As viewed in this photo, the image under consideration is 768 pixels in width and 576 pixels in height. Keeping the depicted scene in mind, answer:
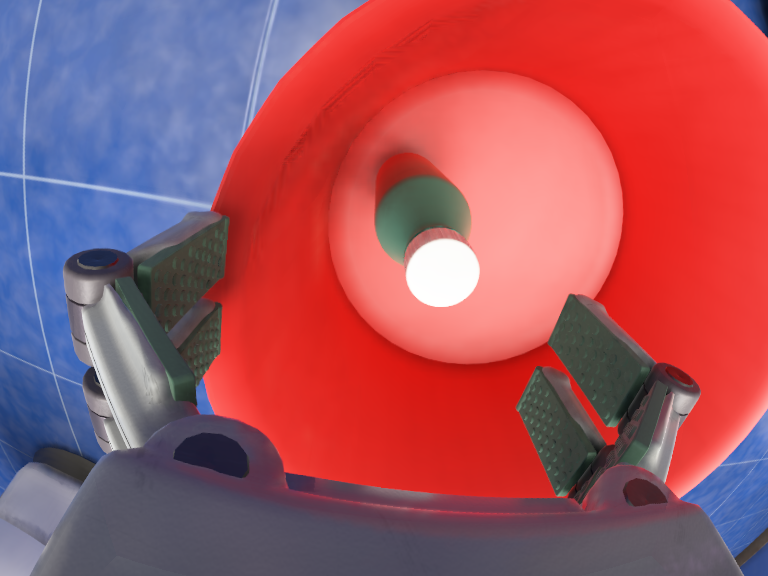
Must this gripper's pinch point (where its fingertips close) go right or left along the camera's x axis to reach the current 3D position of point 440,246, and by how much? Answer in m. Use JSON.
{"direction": "right", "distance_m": 0.021}

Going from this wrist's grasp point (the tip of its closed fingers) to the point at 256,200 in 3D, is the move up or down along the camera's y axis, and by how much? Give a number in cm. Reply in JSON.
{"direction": "up", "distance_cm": 4.4}

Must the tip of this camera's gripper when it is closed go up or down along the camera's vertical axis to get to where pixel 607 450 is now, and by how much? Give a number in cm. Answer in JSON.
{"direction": "down", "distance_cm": 3.5}

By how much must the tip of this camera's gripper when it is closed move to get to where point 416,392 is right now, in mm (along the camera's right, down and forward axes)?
(30, 90, 250)

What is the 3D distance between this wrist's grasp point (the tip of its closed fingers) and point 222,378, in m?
0.085

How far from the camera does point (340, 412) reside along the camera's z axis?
28.2 cm

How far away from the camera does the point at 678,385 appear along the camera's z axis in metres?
0.076

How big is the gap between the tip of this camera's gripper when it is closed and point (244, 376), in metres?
0.086

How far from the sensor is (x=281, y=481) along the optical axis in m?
0.036

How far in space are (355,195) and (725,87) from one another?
315 millimetres

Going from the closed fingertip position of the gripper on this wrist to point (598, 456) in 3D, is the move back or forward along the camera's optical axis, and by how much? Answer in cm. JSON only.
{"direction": "back", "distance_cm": 3.3}

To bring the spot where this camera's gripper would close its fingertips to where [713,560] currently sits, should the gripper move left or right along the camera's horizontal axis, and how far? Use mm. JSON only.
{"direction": "right", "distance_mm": 39}

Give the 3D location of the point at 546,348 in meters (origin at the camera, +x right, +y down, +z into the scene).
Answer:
(0.186, 0.069, 0.424)

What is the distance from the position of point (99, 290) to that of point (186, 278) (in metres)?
0.028

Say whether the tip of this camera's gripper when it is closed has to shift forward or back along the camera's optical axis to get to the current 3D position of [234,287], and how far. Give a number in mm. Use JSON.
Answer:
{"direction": "forward", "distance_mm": 22}

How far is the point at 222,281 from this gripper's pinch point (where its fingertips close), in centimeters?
6.8

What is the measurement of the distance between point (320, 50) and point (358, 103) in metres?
0.087

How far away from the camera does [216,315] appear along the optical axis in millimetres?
121

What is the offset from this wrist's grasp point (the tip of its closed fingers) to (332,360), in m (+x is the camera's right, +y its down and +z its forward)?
(-0.043, 0.046, 0.182)

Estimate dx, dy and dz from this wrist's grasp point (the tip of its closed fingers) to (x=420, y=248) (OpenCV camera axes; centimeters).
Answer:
(1.3, -2.8, 3.3)
